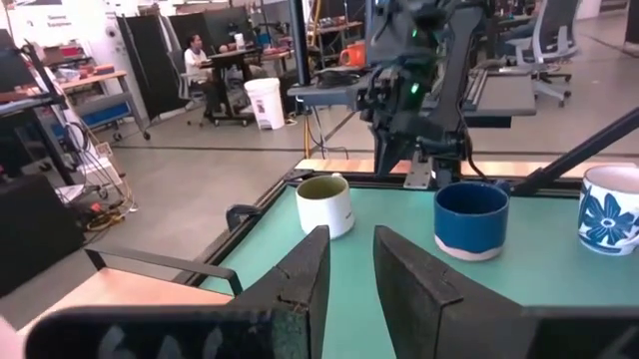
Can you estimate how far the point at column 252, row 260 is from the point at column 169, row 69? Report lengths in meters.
It's about 5.545m.
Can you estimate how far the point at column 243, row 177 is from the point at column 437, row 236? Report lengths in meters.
It's about 2.791m.
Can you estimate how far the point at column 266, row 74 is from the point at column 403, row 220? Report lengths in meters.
It's about 4.742m.
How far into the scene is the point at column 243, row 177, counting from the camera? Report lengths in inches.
About 123.4in.
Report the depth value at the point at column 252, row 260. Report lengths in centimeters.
Close to 56.6cm.
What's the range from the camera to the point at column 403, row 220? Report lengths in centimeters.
Looks like 59.7cm.
